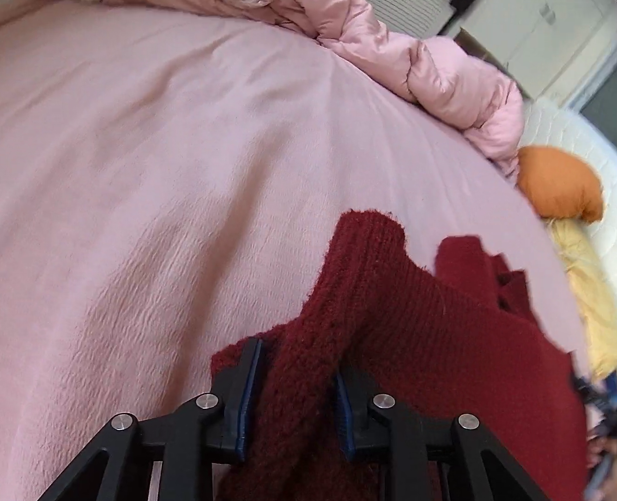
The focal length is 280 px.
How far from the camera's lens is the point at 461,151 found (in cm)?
52.8

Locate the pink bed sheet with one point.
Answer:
(109,197)

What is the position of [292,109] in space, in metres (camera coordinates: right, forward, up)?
(-0.013, 0.248, 0.135)

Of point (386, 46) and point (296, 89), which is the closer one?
point (296, 89)

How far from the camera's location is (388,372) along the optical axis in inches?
4.47

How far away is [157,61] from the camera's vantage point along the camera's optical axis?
206 mm

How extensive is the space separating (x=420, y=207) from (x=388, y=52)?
1.647ft

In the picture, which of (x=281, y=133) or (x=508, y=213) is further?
(x=508, y=213)

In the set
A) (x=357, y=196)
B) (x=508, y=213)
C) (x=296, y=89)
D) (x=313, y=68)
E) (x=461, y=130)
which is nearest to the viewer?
(x=357, y=196)

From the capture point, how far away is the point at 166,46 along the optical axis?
0.235 meters

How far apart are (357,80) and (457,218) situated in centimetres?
30.9

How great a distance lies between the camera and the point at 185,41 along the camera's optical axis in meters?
0.264

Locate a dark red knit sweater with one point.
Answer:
(456, 359)

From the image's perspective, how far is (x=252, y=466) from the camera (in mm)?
61

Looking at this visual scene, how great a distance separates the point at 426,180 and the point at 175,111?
27.0 centimetres

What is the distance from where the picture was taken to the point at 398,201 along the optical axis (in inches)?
9.52

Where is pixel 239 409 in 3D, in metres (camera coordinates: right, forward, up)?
(-0.018, 0.066, -0.042)

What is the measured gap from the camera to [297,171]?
191 mm

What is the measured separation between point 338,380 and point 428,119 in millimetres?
616
